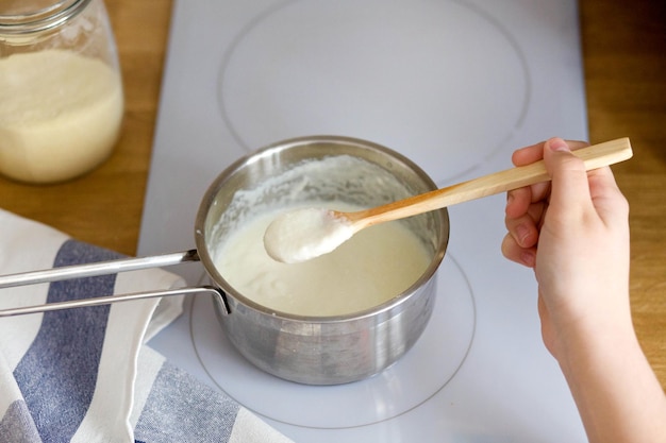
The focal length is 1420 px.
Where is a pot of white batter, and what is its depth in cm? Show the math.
Pixel: (331, 287)
Endpoints: (269, 147), (371, 374)
Apparent size = √((371 − 269)² + (374 − 147)²) = 249 px
Real size ≈ 15.6 cm
Distance = focal length × real size ÷ apparent size = 1420 × 15.6 ÷ 249 = 89.0 cm
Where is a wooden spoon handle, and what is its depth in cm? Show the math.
Pixel: (488, 185)
Endpoints: (352, 221), (629, 147)
Apparent size = √((629 − 352)² + (221 − 147)²) = 287 px
Real size ≈ 16.4 cm
Distance = focal length × real size ÷ apparent size = 1420 × 16.4 ÷ 287 = 81.1 cm
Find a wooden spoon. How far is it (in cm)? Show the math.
Pixel: (340, 224)
Endpoints: (264, 243), (628, 148)
Apparent size = √((628 − 264)² + (243 − 148)²) = 376 px
Real size ≈ 22.0 cm
Distance = focal length × real size ÷ apparent size = 1420 × 22.0 ÷ 376 = 83.1 cm
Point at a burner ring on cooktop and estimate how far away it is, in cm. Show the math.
Pixel: (358, 394)
Endpoints: (217, 386), (470, 347)
Apparent size = √((470 − 217)² + (386 − 347)²) = 256 px
Real size ≈ 15.6 cm
Distance = focal length × real size ÷ apparent size = 1420 × 15.6 ÷ 256 = 86.5 cm
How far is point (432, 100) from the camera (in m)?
1.030
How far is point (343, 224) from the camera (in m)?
0.833
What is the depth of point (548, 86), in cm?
103.8
